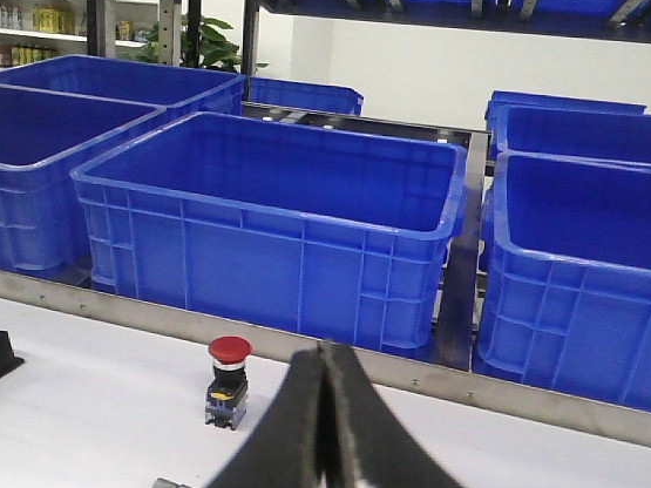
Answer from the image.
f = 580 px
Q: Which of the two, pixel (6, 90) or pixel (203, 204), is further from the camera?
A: pixel (6, 90)
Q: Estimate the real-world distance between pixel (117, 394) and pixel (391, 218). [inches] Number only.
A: 19.1
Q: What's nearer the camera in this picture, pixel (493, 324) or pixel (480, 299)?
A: pixel (493, 324)
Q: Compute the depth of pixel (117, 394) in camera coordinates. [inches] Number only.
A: 22.5
